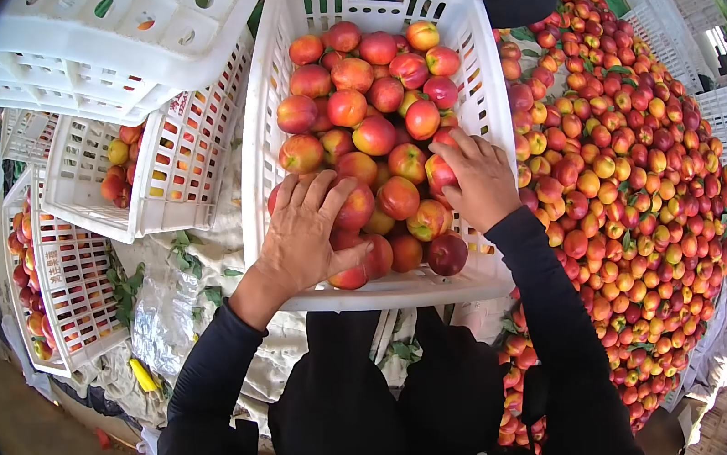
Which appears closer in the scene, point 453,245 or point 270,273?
point 270,273

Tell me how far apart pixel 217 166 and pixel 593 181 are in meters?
0.96

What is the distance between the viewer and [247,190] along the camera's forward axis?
1.020 ft

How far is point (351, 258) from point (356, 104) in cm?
22.8

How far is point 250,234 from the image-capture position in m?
0.31

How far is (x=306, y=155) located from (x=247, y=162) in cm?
11.6

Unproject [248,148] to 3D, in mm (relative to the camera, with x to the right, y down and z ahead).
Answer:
(-139, -95, 308)

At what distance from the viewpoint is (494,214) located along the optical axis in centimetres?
27.0

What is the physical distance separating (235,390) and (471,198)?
35.3 centimetres

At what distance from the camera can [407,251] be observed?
433 millimetres

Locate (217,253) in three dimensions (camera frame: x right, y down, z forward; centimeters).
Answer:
(-33.8, 5.8, 58.2)

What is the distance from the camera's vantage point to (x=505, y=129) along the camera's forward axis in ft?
1.10

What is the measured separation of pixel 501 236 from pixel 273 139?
0.33 meters

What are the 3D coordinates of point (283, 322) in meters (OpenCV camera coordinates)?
(-0.187, 0.220, 0.609)

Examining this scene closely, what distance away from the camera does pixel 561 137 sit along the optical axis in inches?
23.73

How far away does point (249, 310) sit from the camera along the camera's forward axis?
0.26 metres

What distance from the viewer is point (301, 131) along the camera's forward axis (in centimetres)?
39.9

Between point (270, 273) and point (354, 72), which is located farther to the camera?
point (354, 72)

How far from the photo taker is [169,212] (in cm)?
40.2

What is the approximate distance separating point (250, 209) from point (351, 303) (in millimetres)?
163
